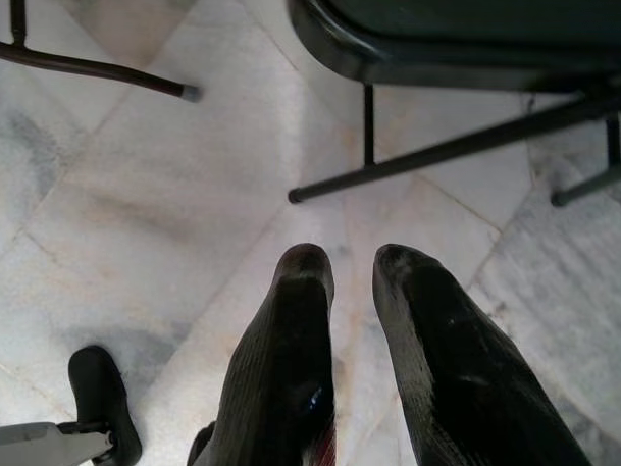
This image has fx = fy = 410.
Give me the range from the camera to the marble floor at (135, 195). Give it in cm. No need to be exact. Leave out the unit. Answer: 66
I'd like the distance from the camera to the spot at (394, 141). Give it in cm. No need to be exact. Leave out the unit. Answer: 67
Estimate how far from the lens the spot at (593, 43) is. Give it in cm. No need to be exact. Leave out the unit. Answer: 24
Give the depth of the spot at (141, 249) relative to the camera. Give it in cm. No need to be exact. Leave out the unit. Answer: 66
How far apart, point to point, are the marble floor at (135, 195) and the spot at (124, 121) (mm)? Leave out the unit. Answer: 124
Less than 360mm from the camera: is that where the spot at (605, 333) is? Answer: No.
